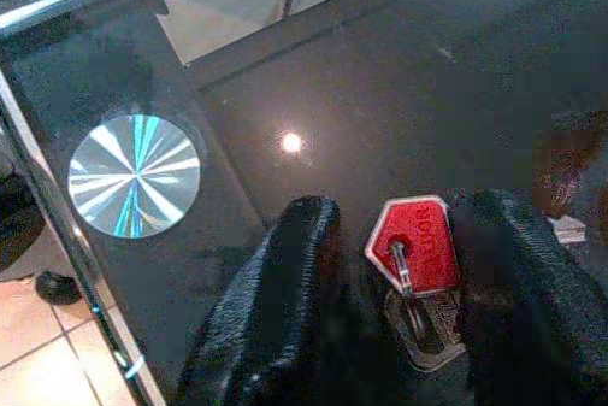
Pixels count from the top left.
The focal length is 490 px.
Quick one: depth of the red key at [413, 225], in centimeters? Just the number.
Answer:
9.6
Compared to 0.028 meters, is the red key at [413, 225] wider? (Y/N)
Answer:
N
